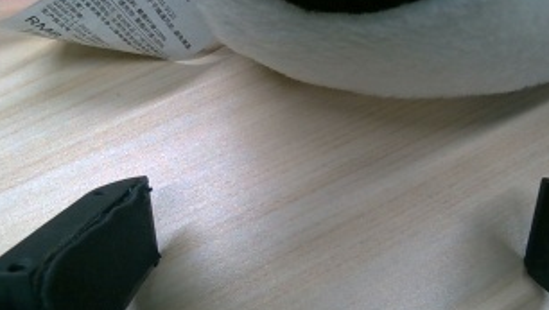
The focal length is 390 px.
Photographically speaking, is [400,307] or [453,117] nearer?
[400,307]

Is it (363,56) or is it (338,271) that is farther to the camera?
(338,271)

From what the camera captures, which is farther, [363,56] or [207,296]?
[207,296]

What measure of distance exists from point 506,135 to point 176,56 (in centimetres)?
10.8

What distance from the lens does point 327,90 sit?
0.127 meters

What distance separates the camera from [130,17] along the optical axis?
0.376 feet

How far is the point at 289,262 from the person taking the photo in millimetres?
103

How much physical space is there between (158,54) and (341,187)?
72 millimetres

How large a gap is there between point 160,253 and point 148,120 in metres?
0.043

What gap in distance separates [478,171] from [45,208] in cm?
12.5

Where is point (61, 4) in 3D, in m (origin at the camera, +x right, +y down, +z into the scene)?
(-0.056, -0.040, 0.109)

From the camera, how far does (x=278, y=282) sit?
0.100 meters

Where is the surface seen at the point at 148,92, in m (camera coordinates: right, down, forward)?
(-0.040, -0.020, 0.130)

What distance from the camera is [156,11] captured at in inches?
4.54

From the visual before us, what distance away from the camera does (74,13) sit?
0.111 metres

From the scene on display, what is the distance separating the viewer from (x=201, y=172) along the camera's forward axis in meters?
0.116

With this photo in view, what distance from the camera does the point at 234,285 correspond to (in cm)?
10.1

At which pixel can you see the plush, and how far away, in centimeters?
(427, 40), 6.3 centimeters
